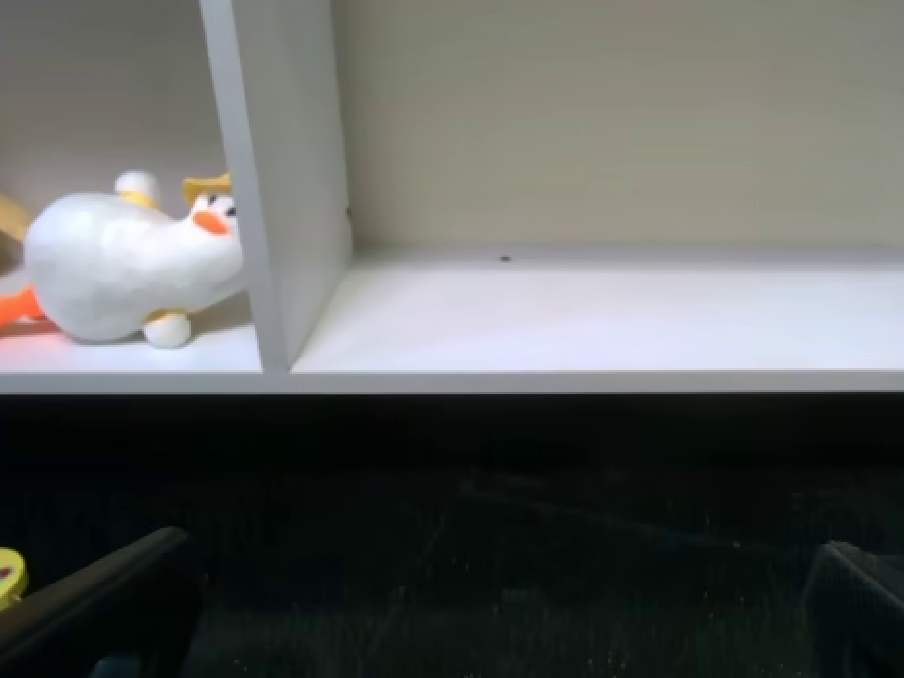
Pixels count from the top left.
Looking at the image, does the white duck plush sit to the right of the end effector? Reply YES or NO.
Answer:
NO
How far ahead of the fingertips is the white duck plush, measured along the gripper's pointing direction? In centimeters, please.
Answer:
Looks like 21.9cm.
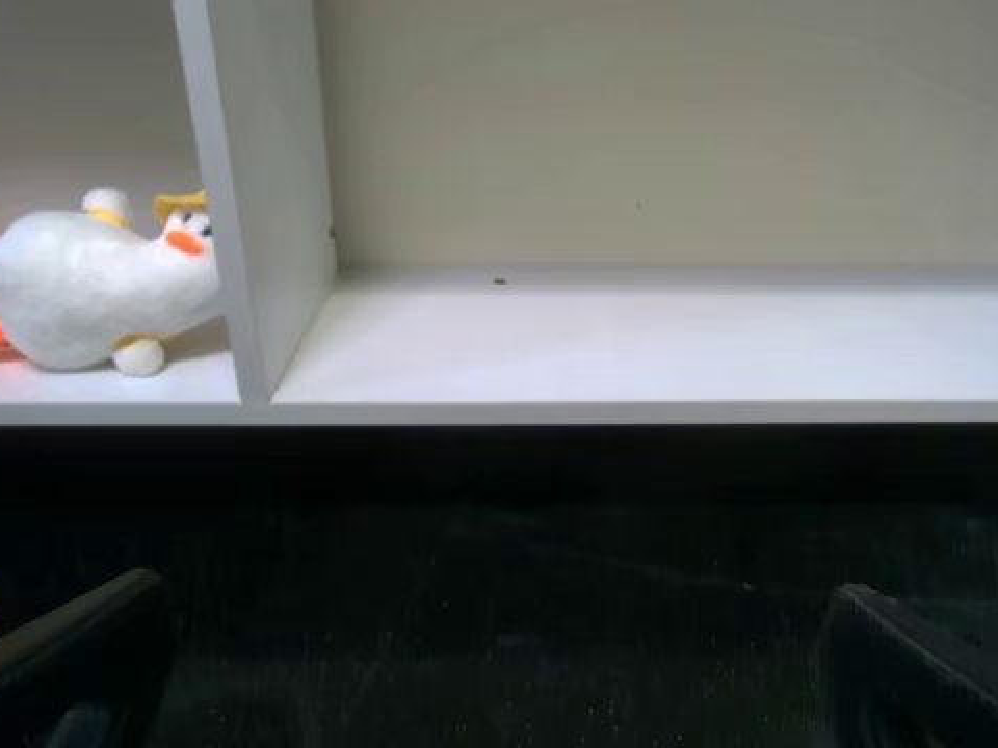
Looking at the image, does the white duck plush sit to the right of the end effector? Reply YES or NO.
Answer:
NO
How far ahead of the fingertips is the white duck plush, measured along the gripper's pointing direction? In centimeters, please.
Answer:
Looks like 21.9cm.
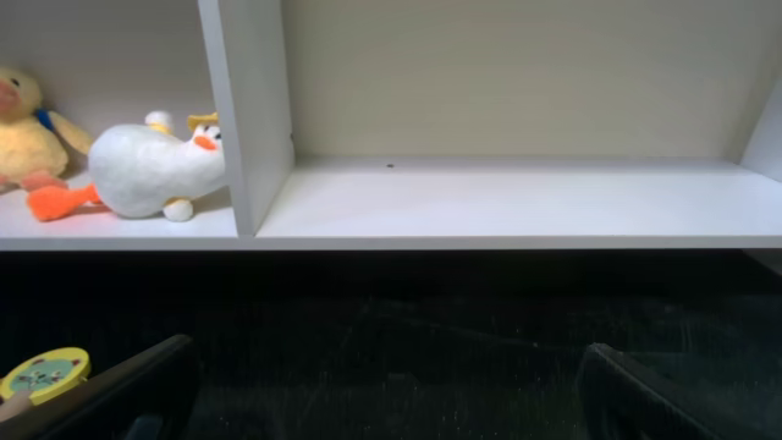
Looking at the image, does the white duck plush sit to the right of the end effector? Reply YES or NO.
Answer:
NO
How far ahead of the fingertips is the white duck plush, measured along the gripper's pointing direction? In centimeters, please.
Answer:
Looks like 21.9cm.
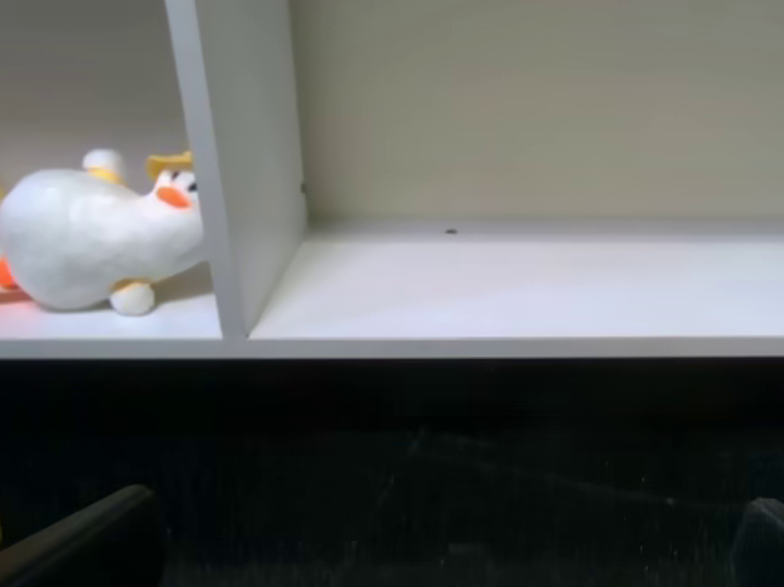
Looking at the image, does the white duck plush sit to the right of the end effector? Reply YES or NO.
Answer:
NO
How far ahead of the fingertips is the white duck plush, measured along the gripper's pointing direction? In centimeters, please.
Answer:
Looks like 21.9cm.
